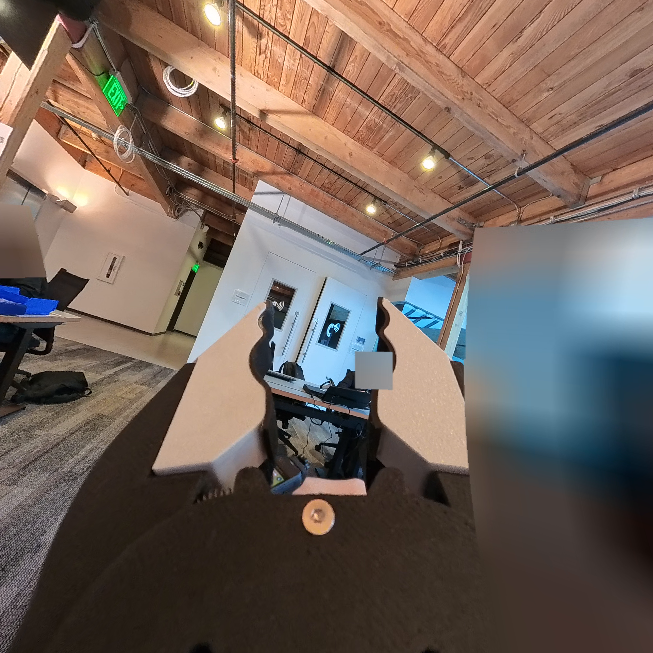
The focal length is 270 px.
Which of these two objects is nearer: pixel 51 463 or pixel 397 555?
pixel 397 555

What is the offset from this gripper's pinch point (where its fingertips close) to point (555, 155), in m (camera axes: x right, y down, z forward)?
(1.656, -1.225, 1.830)

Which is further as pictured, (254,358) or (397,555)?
(254,358)

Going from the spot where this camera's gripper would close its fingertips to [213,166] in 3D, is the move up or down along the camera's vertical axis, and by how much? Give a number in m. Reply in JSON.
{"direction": "up", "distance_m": 2.788}

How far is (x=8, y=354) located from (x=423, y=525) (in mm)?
2506

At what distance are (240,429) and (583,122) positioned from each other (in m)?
3.323

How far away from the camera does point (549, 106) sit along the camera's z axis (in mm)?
2125

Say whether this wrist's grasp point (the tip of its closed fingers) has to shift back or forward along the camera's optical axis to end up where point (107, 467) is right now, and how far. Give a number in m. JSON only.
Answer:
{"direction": "back", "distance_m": 0.090}

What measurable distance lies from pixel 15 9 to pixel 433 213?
3924 mm

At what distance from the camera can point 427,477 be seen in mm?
62

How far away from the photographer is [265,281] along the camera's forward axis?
4.791m

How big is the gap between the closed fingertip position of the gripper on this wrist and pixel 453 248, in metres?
4.473

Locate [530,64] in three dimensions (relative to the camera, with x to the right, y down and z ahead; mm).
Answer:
(1429, -1834, 1917)

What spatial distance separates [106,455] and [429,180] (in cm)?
396.1

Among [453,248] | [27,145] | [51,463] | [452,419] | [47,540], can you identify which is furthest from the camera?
[27,145]

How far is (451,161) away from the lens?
295.4 cm

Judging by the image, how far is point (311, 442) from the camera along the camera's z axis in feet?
10.838

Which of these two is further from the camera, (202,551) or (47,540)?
(47,540)

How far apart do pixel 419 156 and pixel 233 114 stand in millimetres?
1996

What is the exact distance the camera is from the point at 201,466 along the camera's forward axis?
0.062 m

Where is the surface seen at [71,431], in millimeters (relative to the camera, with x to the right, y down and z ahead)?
(-1734, 715, 1861)

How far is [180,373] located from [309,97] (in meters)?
3.594

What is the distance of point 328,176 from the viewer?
13.008 feet

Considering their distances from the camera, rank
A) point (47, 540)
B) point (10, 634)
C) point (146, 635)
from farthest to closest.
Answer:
point (47, 540) → point (10, 634) → point (146, 635)

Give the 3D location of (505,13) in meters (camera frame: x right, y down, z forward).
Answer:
(1.124, -1.964, 1.717)

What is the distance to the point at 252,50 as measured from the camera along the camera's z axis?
253.0 cm

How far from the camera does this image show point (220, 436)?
68 millimetres
